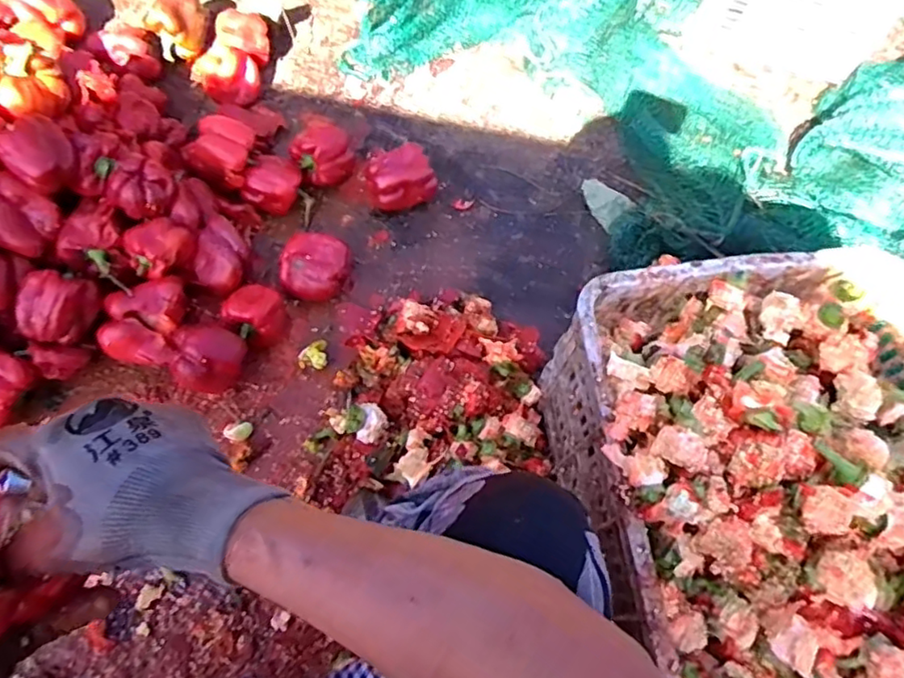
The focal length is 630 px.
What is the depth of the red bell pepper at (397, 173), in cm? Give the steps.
Edge pixels: (366, 189), (432, 167)
Physical size ≈ 9.3 cm
Apparent size = √((432 − 366)² + (189 − 167)²) = 70 px
Distance from the camera = focal length × physical size / apparent size = 630 × 9.3 / 70 = 83.7 cm
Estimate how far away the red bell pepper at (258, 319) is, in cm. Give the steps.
Edge pixels: (219, 314), (288, 314)
Physical size ≈ 7.8 cm
Apparent size = 288 − 219 = 69 px
Distance from the camera = focal length × physical size / apparent size = 630 × 7.8 / 69 = 71.2 cm
